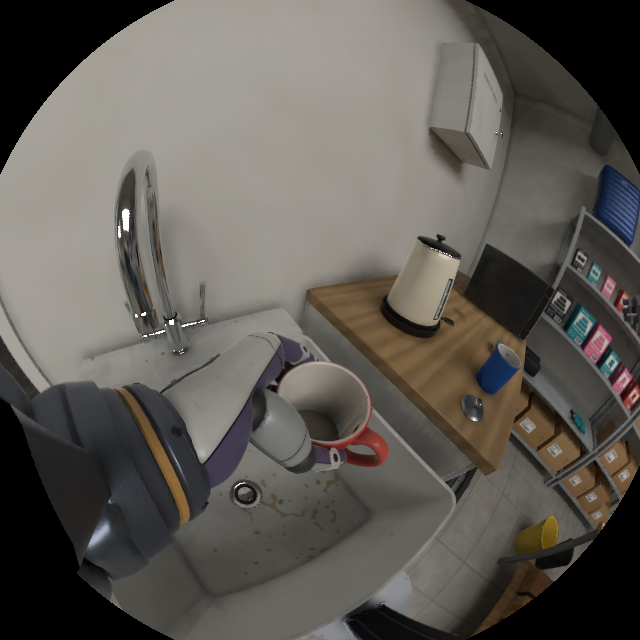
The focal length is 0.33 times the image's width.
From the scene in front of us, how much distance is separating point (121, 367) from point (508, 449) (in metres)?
2.325

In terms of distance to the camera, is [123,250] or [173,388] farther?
[123,250]

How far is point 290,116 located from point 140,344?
22.37 inches

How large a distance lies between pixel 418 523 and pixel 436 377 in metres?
0.300

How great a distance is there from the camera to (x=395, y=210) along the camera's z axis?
1.953ft

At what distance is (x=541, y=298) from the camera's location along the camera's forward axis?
0.492 meters

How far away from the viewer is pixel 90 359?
0.268 metres

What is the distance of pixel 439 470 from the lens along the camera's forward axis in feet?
1.066

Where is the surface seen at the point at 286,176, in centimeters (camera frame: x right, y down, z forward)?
(-6.8, -29.1, 35.7)

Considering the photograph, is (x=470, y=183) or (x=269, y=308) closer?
(x=269, y=308)

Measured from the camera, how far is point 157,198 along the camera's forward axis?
19.9cm

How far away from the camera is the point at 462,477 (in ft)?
2.894

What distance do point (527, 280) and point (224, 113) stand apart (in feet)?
3.416

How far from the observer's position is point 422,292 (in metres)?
0.441

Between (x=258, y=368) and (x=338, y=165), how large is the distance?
49.0 cm

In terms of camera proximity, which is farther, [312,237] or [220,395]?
[312,237]

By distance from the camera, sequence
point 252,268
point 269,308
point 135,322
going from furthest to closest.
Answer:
point 269,308
point 252,268
point 135,322

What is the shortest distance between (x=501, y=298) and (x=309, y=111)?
0.915 meters

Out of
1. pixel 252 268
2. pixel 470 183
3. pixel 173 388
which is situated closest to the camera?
pixel 173 388

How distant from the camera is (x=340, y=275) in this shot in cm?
63.1

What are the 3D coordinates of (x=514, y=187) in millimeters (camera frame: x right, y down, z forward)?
(1594, -1086, 955)

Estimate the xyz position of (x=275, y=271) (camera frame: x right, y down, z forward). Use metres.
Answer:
(-0.106, -0.116, 0.488)

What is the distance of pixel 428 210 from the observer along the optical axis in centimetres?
69.8
